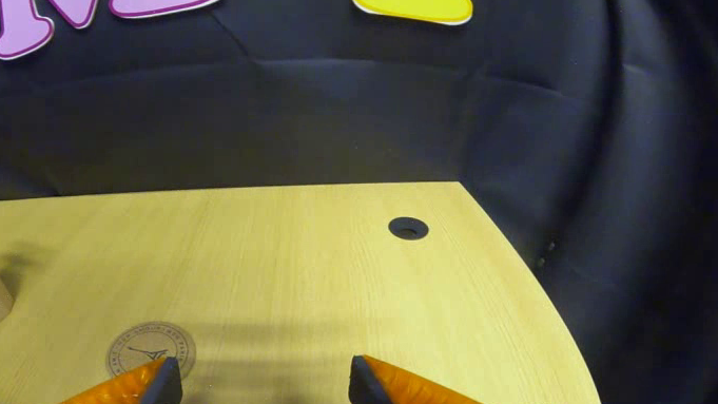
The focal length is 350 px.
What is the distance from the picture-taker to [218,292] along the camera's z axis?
0.32 metres

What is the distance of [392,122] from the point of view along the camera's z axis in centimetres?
49.4

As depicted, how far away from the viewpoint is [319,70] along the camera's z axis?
41.9 cm

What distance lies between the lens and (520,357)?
275 millimetres

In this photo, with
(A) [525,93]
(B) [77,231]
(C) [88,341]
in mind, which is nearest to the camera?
(C) [88,341]

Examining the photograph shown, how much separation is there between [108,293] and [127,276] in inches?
1.40

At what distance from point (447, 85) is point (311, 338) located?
0.41 m

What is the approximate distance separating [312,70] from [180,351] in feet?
1.33

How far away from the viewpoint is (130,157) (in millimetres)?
446

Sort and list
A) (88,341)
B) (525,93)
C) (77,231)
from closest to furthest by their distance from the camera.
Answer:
(88,341) < (77,231) < (525,93)

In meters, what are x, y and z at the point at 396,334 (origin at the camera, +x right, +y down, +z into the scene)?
(0.043, 0.137, 0.296)

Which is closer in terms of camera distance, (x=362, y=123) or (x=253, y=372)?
(x=253, y=372)

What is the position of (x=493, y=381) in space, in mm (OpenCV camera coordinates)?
(138, 173, 250)

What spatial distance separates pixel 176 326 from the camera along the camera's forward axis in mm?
269

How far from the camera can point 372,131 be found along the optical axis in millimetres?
499

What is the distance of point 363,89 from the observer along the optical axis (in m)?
0.45

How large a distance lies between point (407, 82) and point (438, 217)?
218 millimetres

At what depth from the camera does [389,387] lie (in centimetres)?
11.5

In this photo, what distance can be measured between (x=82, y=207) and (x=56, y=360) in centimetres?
36.0

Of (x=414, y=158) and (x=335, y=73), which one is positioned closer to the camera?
(x=335, y=73)

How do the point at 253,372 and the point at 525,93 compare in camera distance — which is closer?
the point at 253,372

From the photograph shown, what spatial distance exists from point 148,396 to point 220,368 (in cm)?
17.6

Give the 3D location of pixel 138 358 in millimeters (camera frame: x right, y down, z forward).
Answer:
(-186, 163, 225)
